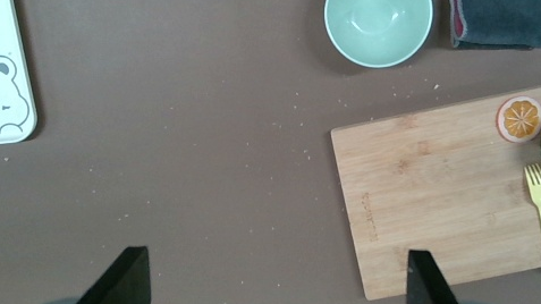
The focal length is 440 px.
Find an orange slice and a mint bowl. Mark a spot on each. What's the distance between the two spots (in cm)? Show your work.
Orange slice: pixel (521, 112), depth ≈ 53.5 cm
Mint bowl: pixel (378, 10), depth ≈ 52.3 cm
Gap across the image ≈ 21.5 cm
Depth gap = 53.5 - 52.3 = 1.2 cm
Straight-line distance = sqrt(gap across the image^2 + depth gap^2) = sqrt(21.5^2 + 1.2^2) = 21.5 cm
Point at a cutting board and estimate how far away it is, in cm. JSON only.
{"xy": [433, 180], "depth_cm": 55.4}
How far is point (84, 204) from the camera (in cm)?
58.1
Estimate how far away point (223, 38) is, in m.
0.545
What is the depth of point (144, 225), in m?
0.584
